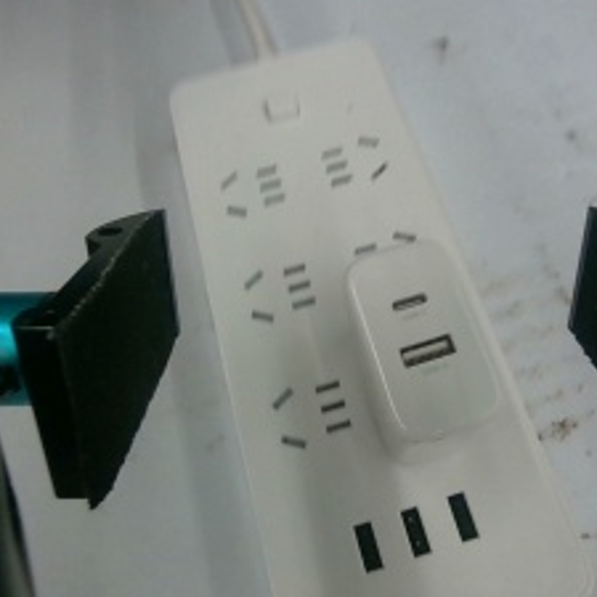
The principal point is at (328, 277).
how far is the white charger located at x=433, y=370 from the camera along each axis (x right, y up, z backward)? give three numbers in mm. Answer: (32, -28, -176)
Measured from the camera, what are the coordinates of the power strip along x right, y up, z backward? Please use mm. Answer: (-8, 36, -212)
